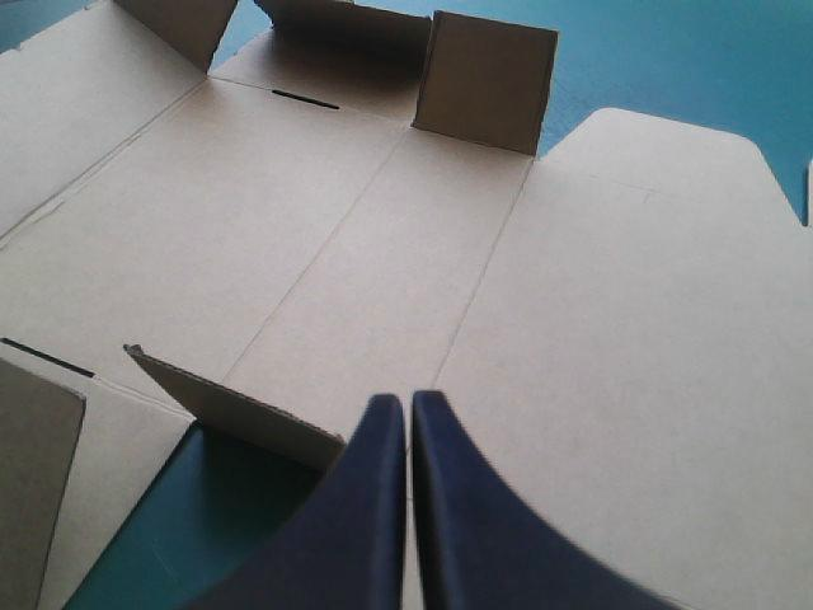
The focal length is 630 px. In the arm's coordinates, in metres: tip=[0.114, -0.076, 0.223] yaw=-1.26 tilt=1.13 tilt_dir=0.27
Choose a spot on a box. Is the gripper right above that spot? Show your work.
Box: pixel (381, 253)
Spot straight below the gripper: below the picture
Gap right in the picture ≈ 0.000 m
Gap up in the picture ≈ 0.217 m
Picture right, in the arm's axes = (cos(yaw), sin(yaw)) = (cos(-1.26), sin(-1.26)) = (0.306, -0.952)
Picture up, in the arm's axes = (-sin(yaw), cos(yaw)) = (0.952, 0.306)
Move = gap right · picture right + gap up · picture up = 0.000 · (0.306, -0.952) + 0.217 · (0.952, 0.306) = (0.207, 0.066) m
Target = tip + move = (0.114, -0.076) + (0.207, 0.066) = (0.321, -0.010) m
Distance to move = √(0.207² + 0.066²) = 0.217 m
Lined up (within 0.02 m)? 0.217 ≥ 0.02, so no
